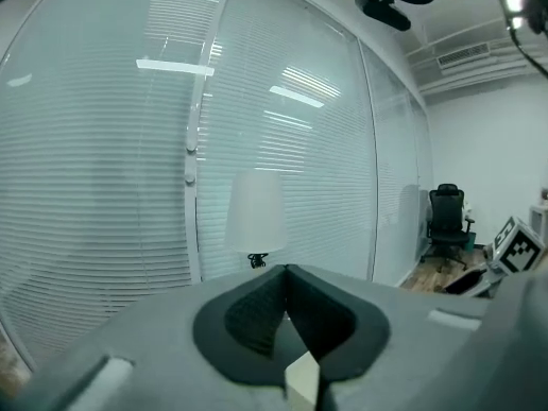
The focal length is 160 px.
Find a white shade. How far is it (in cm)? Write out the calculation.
Pixel: (255, 228)
Opposite edges: (256, 170), (256, 253)
Size in the image = 253 - 170 = 83 px
Real size ~ 17.6 cm
Depth = focal length * real size / size in the image = 160 * 17.6 / 83 = 33.9 cm
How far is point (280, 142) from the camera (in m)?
0.633
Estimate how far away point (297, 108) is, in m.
0.680
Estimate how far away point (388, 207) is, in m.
1.130
